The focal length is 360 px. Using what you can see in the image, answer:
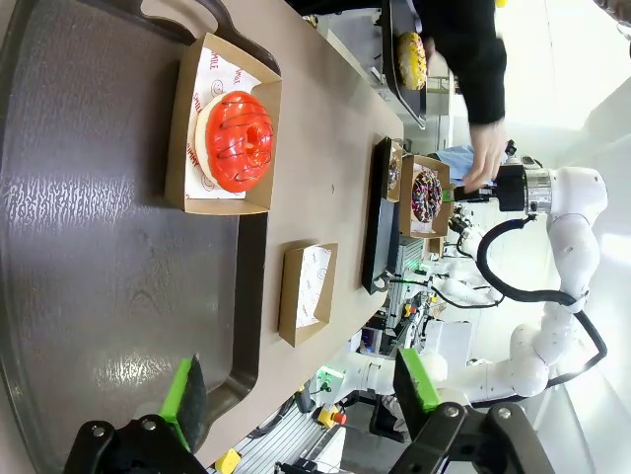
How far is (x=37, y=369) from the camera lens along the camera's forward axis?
184 mm

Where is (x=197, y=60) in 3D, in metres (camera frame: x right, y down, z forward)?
(-0.085, -0.140, 0.240)

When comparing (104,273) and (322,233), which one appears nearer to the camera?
(104,273)

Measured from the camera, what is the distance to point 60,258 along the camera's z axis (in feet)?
0.655

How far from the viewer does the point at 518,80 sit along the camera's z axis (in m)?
3.950

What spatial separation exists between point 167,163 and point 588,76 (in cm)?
540.3

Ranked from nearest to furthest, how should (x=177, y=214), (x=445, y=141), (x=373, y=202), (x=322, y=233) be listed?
1. (x=177, y=214)
2. (x=322, y=233)
3. (x=373, y=202)
4. (x=445, y=141)

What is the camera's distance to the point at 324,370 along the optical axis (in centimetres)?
105.3

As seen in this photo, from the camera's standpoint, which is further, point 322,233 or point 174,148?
point 322,233

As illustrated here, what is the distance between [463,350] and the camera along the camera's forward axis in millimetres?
2660

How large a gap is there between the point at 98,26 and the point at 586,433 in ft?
12.532

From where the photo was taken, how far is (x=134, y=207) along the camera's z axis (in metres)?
0.254

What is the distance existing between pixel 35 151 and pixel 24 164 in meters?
0.011

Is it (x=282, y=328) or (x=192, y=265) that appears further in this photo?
(x=282, y=328)

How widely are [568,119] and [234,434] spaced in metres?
5.076

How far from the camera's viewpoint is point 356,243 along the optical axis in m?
0.804

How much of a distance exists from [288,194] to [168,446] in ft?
1.406

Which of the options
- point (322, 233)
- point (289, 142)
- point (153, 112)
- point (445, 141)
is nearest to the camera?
point (153, 112)

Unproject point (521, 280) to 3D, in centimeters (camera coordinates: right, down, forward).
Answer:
(282.5, 48.9, 418.4)

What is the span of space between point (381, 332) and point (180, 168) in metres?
2.839

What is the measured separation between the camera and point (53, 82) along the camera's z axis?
0.559 feet

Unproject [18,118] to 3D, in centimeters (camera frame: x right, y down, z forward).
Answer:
(-17.5, -7.5, 15.4)

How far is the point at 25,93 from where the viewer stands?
154mm
